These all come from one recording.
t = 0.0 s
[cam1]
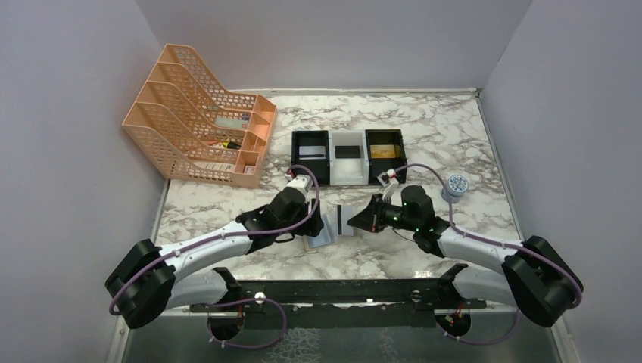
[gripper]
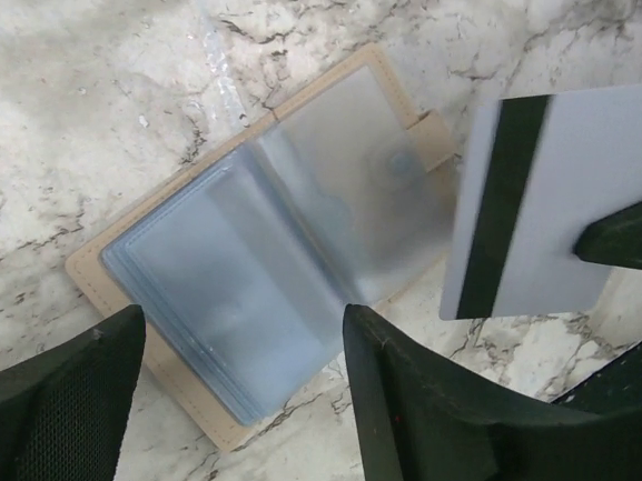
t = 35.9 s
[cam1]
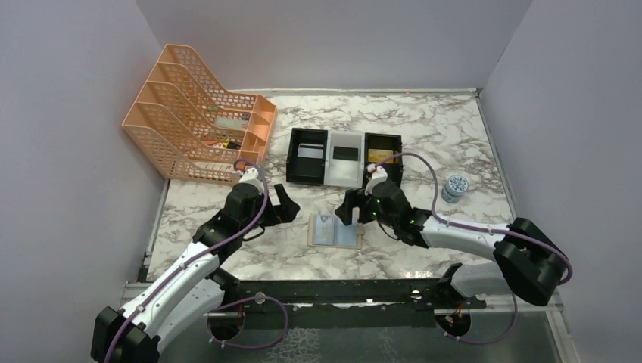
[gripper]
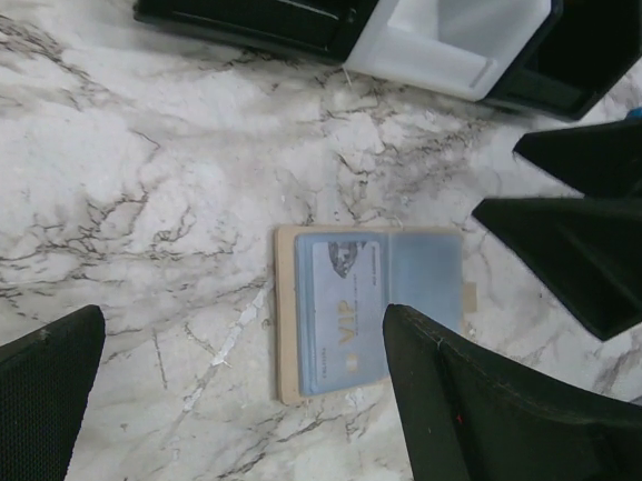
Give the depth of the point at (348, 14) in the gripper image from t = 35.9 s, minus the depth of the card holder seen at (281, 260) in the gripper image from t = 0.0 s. 0.052 m.
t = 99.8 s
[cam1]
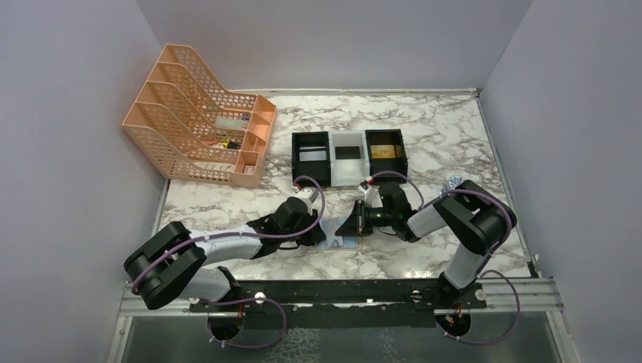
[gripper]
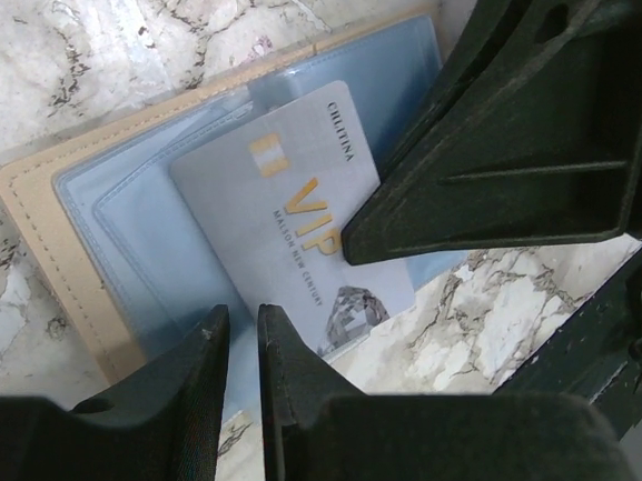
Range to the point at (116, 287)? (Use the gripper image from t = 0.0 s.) 0.178 m.
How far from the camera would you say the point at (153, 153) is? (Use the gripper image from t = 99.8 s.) 0.127 m.
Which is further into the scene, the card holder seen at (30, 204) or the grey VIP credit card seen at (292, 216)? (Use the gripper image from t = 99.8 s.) The grey VIP credit card.
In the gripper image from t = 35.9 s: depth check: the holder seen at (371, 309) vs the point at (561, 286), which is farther The holder seen at (371, 309).
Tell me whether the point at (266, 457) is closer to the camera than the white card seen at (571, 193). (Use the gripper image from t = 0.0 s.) No.
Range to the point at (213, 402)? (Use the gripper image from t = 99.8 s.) 0.104 m.
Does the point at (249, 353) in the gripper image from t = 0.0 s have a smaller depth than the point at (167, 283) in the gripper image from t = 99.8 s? No.
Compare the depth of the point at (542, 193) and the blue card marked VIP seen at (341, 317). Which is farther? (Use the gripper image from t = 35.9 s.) The point at (542, 193).
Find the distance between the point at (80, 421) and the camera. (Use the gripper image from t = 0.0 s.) 0.093 m.
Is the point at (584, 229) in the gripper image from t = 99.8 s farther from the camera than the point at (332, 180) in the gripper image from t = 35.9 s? No.
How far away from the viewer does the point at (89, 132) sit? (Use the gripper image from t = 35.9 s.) 0.226 m.
